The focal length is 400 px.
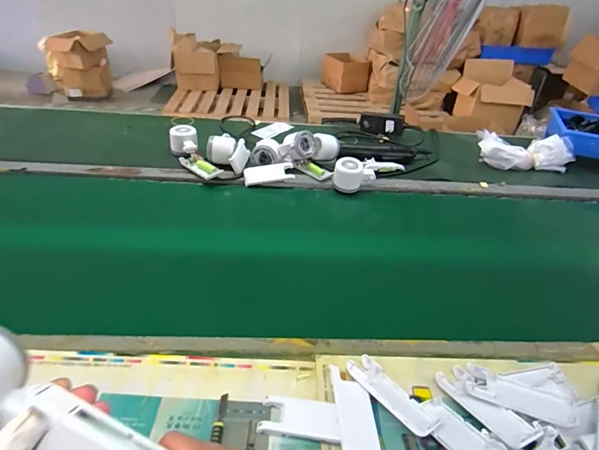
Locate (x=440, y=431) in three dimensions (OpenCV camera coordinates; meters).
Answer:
(0.142, 0.207, 0.401)

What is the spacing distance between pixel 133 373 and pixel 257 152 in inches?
20.78

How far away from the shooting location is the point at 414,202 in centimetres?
82.8

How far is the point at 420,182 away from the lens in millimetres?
881

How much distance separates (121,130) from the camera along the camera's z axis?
0.983 metres

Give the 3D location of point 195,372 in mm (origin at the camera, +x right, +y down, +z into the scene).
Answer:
(-117, 165, 447)

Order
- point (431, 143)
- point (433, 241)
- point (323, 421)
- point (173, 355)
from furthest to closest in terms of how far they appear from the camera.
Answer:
point (431, 143)
point (433, 241)
point (173, 355)
point (323, 421)

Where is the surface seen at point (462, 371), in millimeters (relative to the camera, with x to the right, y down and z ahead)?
(188, 170, 461)

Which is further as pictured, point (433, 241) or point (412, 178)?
point (412, 178)

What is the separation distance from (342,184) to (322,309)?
27.2 centimetres

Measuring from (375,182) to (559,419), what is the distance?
0.551 meters

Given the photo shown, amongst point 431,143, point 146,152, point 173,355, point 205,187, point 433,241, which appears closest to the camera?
point 173,355

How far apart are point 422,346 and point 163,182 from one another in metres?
0.588

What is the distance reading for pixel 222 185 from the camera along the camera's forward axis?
828 millimetres

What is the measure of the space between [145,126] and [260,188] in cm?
40.6

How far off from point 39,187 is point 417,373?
29.43 inches

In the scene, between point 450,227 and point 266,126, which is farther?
point 266,126

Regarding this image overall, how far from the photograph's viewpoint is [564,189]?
91.1 centimetres

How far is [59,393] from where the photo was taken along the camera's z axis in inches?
9.63

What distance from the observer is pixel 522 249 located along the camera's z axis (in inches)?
27.70

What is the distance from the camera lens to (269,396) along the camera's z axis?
0.420m

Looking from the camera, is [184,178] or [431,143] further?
[431,143]

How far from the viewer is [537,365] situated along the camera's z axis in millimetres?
474
